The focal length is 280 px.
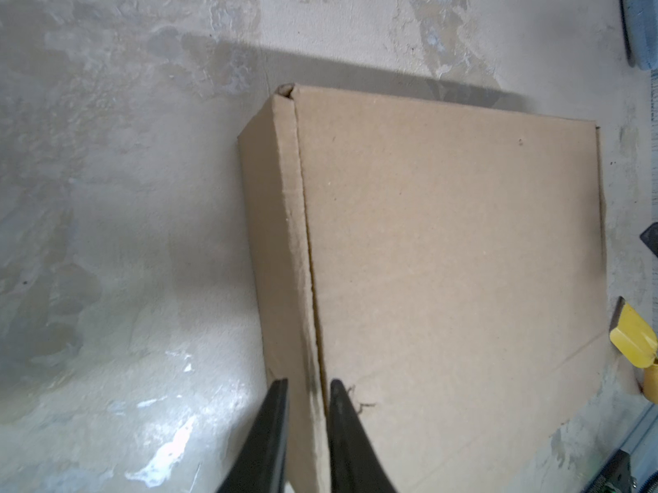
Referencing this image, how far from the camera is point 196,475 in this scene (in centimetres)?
13.2

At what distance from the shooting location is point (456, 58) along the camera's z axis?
0.23 m

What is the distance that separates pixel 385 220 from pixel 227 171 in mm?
80

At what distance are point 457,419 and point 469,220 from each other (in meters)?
0.10

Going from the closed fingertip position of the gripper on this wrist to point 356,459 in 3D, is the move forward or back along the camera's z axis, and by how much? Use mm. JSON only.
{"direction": "back", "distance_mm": 32}

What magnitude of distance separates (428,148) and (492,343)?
0.11 m

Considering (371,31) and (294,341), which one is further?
(371,31)

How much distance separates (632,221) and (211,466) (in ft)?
2.04

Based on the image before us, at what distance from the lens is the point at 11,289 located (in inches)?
3.70

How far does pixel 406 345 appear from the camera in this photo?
0.424 ft

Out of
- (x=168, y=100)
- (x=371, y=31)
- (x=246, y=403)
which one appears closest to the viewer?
(x=168, y=100)

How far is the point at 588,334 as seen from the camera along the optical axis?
24.1 cm

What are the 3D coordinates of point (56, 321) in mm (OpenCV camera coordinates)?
(-108, 28, 101)

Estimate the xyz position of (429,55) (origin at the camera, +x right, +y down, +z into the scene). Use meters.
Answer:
(0.074, -0.134, 0.210)

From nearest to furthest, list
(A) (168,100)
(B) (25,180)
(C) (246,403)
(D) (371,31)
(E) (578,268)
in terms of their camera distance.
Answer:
(B) (25,180), (A) (168,100), (C) (246,403), (D) (371,31), (E) (578,268)

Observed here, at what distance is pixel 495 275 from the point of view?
0.547 ft

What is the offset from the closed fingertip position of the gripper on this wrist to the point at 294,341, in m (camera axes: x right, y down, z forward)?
(-0.006, -0.013, 0.015)

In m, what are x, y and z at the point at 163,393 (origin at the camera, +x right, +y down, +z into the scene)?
(-0.076, 0.063, 0.123)

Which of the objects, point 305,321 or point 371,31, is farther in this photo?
point 371,31

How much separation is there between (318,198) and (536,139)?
0.555ft

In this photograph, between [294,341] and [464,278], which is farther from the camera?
[464,278]

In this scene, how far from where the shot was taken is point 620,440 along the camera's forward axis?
0.45 m

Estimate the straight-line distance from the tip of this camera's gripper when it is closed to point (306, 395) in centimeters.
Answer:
1.1

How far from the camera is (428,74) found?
0.687 feet

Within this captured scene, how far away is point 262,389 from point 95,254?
0.10 metres

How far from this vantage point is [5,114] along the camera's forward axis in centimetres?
9.1

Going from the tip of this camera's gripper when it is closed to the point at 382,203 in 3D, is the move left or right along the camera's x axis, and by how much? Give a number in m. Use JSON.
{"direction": "right", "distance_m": 0.031}
